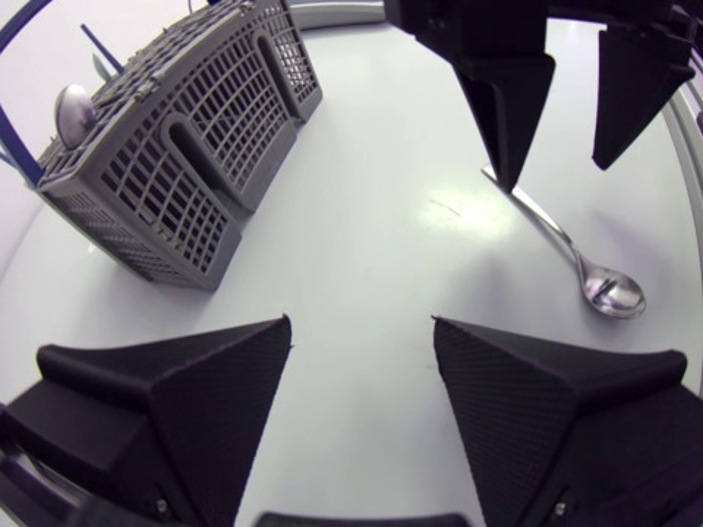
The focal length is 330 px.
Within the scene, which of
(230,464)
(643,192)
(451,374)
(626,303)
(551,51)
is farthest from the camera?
(551,51)

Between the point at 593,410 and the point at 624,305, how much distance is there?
12.0 centimetres

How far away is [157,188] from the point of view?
148 millimetres

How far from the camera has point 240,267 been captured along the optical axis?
0.675 ft

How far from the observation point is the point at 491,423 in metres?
0.062

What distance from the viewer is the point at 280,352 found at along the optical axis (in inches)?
3.96

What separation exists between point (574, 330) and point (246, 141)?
0.224 meters

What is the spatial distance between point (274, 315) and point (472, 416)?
0.131 m

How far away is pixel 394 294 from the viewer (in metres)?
0.169

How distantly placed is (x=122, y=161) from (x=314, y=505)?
7.23 inches

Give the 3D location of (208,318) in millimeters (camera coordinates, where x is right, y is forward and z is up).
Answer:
(-89, 193, -35)

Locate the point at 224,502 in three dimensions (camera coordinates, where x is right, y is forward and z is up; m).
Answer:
(-0.031, 0.061, -0.059)

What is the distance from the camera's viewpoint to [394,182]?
206 millimetres

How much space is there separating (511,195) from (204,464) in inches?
7.58

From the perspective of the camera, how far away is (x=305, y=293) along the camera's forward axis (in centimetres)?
18.4

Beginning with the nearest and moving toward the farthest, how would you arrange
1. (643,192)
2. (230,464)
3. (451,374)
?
(230,464), (451,374), (643,192)

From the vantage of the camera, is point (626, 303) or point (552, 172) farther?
point (552, 172)

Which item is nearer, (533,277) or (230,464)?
(230,464)

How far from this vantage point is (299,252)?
0.653 feet

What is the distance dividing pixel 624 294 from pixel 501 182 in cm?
8.2

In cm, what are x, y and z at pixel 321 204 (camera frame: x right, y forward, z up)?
(-2.0, 21.4, 3.9)

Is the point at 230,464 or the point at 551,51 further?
the point at 551,51

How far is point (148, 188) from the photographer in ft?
0.467
